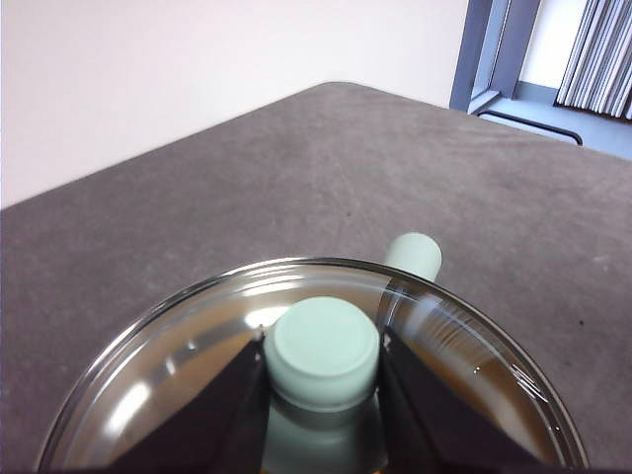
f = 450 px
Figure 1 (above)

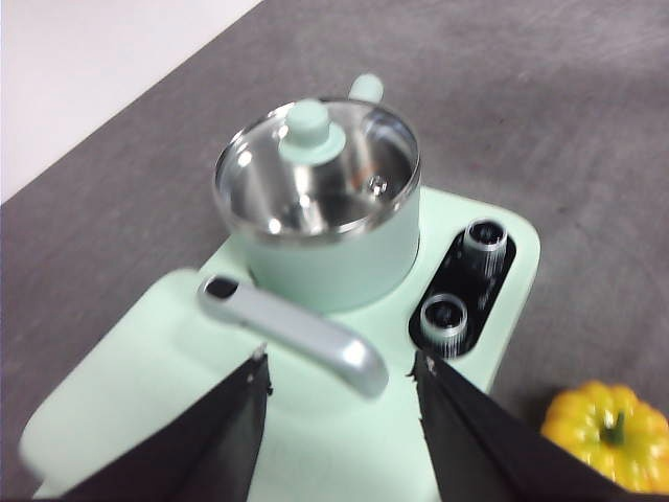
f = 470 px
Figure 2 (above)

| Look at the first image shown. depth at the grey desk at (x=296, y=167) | 57.7 cm |
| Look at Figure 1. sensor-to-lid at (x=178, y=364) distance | 16.7 cm |
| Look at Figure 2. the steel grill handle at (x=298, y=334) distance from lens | 28.8 cm |
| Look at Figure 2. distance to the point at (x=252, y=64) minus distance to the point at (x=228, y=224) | 42.6 cm |
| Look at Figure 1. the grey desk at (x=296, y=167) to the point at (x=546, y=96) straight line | 284.2 cm |
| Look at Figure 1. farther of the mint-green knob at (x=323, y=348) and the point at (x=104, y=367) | the point at (x=104, y=367) |
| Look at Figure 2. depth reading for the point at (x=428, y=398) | 10.6 cm |
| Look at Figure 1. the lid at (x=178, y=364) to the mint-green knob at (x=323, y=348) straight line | 8.5 cm |
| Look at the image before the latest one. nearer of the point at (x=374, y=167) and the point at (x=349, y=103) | the point at (x=374, y=167) |
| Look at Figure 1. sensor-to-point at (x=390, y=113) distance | 73.6 cm |
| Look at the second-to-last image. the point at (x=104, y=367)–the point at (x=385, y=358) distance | 10.5 cm |
